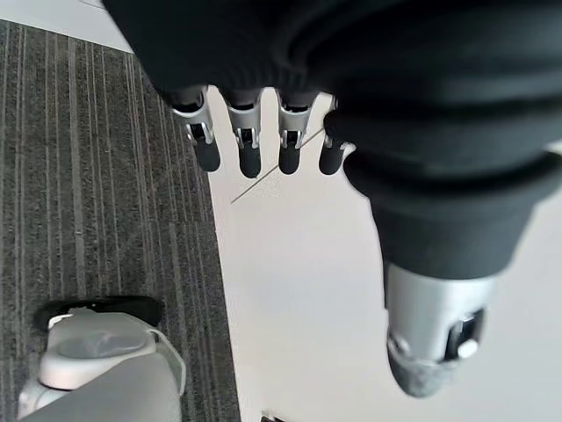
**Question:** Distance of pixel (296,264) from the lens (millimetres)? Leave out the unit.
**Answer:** 424

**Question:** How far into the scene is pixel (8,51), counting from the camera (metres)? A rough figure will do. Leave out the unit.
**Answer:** 0.54

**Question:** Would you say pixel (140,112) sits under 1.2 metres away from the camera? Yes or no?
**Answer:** yes

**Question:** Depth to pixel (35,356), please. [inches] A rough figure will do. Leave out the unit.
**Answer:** 18

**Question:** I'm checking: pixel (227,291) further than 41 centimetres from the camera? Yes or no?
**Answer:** yes

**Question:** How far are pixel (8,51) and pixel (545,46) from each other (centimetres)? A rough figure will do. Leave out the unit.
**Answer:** 84

